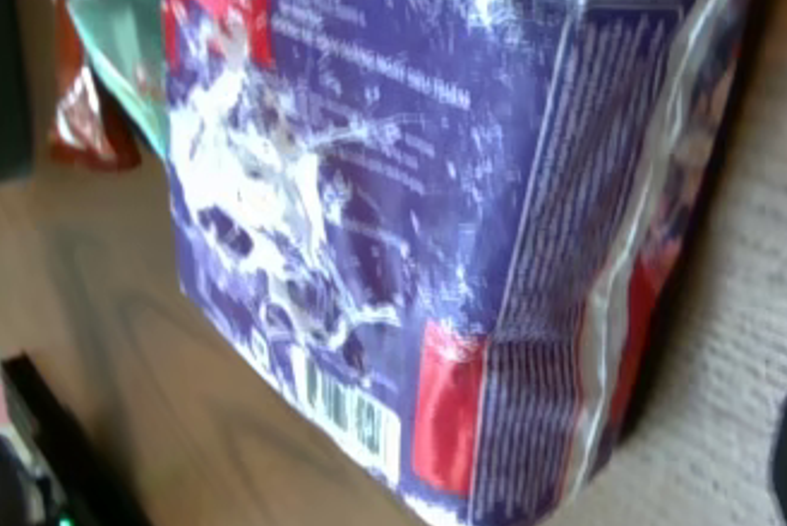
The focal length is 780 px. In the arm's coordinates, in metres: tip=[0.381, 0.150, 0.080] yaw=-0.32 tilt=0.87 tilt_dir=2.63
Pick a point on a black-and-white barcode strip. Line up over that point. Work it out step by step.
Black-and-white barcode strip: pixel (332, 399)
Going straight down, the gripper lands at: (733, 294)
Gap right in the picture ≈ -0.054 m
Gap up in the picture ≈ -0.026 m
Picture right, in the arm's axes = (cos(yaw), sin(yaw)) = (cos(-0.32), sin(-0.32)) = (0.949, -0.315)
Picture up, in the arm's axes = (-sin(yaw), cos(yaw)) = (0.315, 0.949)
Move = gap right × picture right + gap up × picture up = -0.054 × (0.949, -0.315) + (-0.026) × (0.315, 0.949) = (-0.059, -0.008) m
Goal = tip + move = (0.381, 0.150) + (-0.059, -0.008) = (0.322, 0.142) m
Distance to move = √((-0.059)² + (-0.008)²) = 0.060 m
Lined up before moving (within 0.02 m)? 0.060 ≥ 0.02, so no
